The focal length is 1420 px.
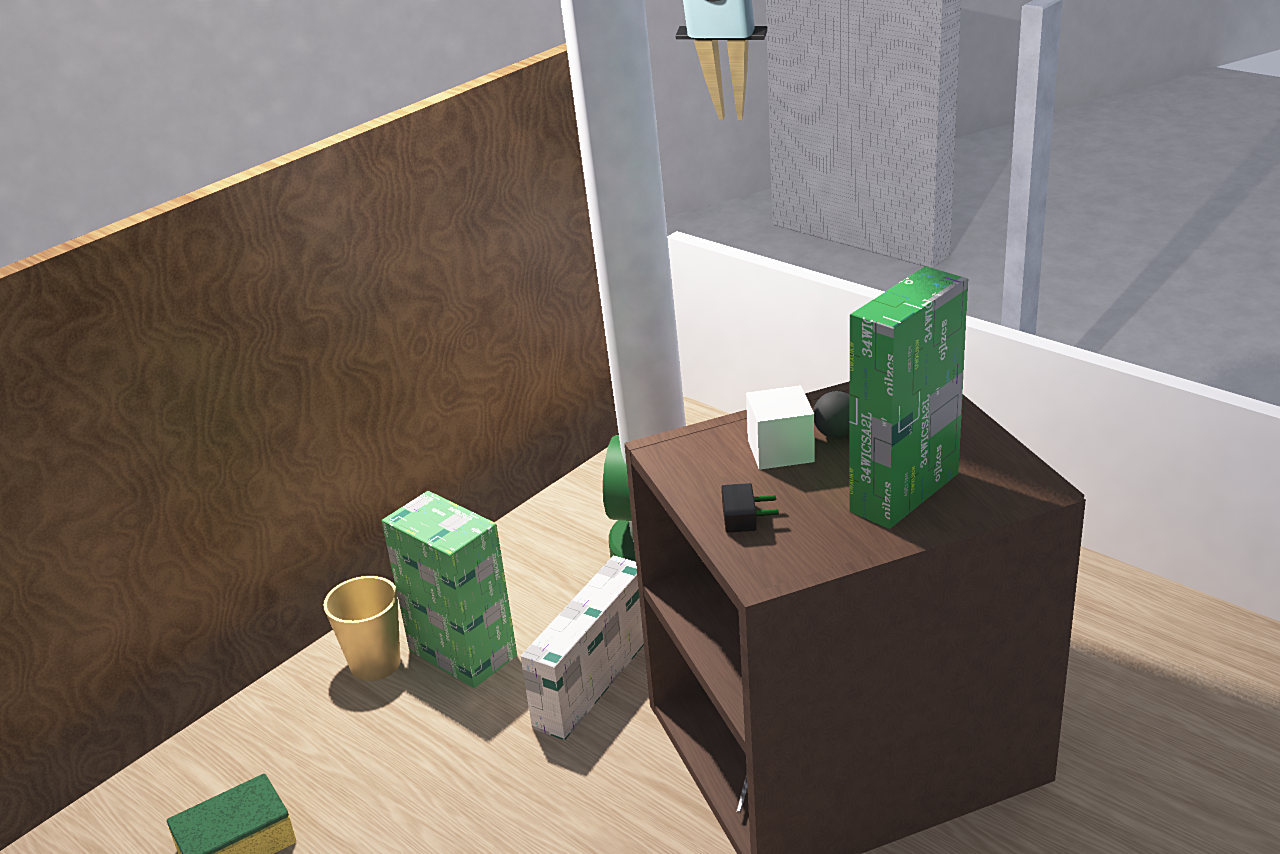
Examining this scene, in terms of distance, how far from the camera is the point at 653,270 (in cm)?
133.6

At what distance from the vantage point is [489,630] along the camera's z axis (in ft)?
4.634

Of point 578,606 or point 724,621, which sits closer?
point 724,621

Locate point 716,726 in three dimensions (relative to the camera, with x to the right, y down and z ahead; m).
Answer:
(0.072, 0.281, 1.334)

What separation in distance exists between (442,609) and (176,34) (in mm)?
2630

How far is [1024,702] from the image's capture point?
3.916 feet

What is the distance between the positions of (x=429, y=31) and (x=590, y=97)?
108.90 inches

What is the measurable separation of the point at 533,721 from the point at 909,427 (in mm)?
511

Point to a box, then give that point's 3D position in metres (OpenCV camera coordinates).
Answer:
(906, 394), at (0.195, -0.024, 1.040)

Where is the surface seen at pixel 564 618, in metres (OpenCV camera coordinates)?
(-0.072, 0.183, 1.359)

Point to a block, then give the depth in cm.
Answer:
(780, 427), 115.3 cm

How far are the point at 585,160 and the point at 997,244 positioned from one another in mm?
3023

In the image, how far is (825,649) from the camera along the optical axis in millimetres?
1075

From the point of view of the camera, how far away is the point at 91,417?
4.285ft

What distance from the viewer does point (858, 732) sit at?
1134 mm

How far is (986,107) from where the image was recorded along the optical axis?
480.8cm

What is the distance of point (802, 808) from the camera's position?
1.153 meters

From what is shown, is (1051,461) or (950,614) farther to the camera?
(1051,461)

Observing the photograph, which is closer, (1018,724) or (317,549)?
(1018,724)
